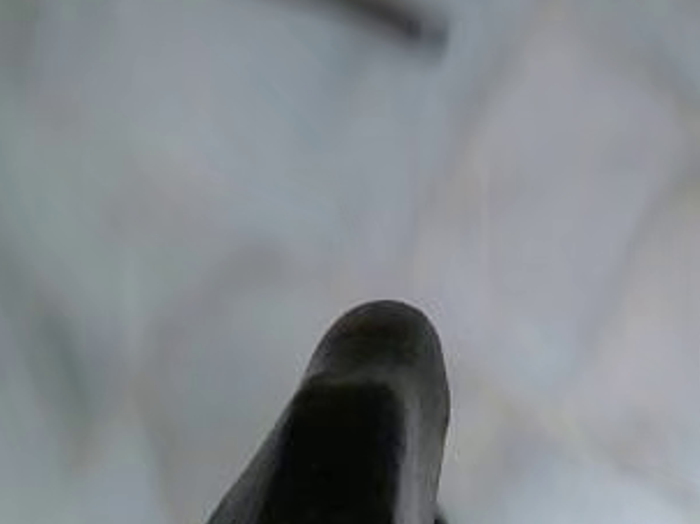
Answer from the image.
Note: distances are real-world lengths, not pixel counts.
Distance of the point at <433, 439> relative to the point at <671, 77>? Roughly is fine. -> Around 689 mm.
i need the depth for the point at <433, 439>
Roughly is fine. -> Around 82 mm.
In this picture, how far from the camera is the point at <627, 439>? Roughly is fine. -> Around 635 mm.
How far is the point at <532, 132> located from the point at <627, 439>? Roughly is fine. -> Around 240 mm.
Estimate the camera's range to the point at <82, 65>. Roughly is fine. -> Around 818 mm.
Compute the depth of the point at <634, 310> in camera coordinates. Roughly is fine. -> Around 650 mm.
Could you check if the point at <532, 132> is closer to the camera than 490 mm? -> Nope.
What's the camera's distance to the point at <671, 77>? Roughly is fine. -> Around 706 mm.
